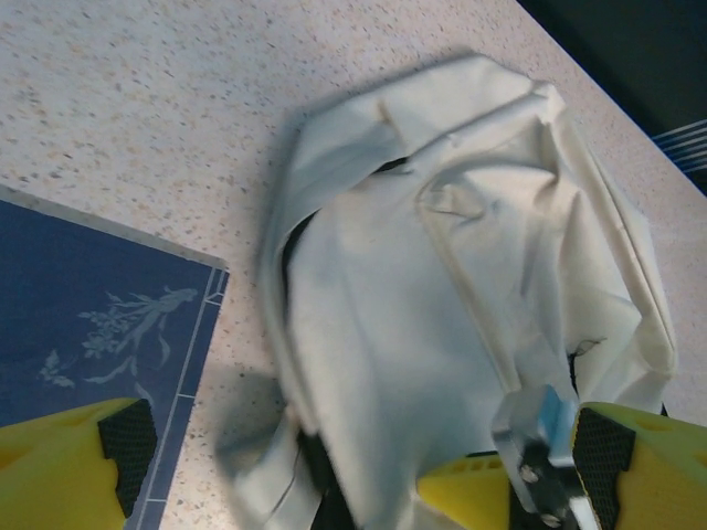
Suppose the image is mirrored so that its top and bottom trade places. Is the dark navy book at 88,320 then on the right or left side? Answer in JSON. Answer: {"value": "left"}
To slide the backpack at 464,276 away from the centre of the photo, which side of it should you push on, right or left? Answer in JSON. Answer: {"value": "left"}
